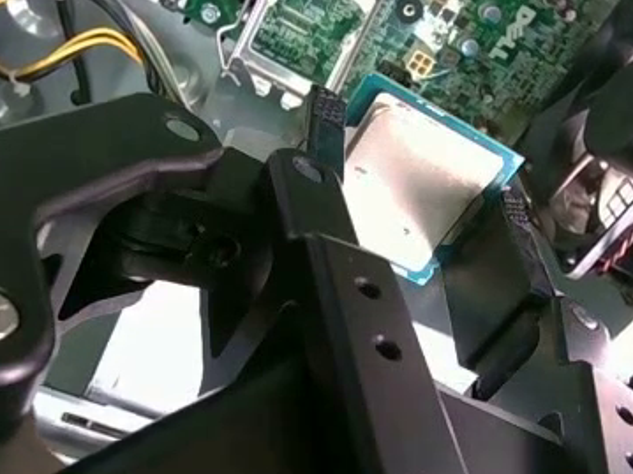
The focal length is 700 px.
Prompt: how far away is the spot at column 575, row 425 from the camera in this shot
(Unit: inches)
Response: 3.7

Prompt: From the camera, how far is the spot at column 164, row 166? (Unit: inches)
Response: 4.1

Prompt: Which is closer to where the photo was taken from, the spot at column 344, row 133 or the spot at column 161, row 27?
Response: spot at column 344, row 133

